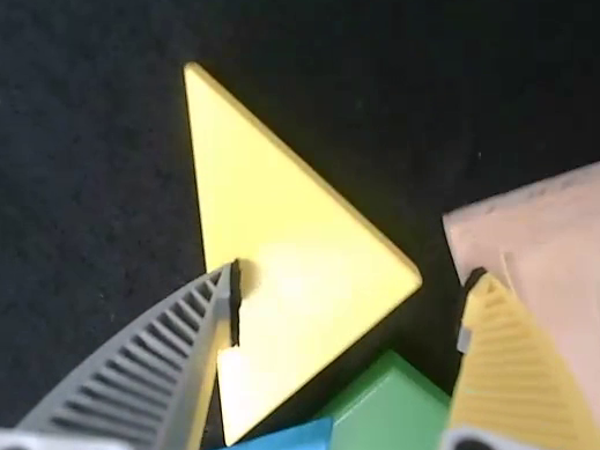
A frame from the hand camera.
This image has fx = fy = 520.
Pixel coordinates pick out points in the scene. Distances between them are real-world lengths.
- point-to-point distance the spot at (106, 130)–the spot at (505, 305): 94 millimetres.
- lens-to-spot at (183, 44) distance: 111 millimetres.
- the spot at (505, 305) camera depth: 111 millimetres.
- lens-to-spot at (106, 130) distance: 118 millimetres.
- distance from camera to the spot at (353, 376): 144 millimetres.
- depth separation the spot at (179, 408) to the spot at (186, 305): 20 millimetres.
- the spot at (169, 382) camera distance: 89 millimetres.
